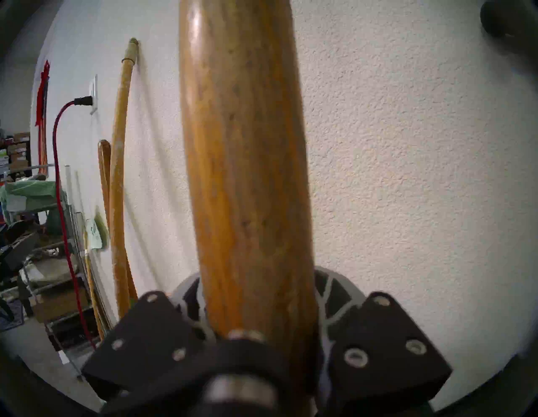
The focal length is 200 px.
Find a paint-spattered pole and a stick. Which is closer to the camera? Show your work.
Paint-spattered pole: pixel (241, 106), depth ≈ 5.8 cm
Stick: pixel (120, 267), depth ≈ 33.1 cm
Depths: 5.8 < 33.1
Answer: paint-spattered pole
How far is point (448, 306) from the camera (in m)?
0.198
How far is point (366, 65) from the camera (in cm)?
20.1
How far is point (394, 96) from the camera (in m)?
0.195
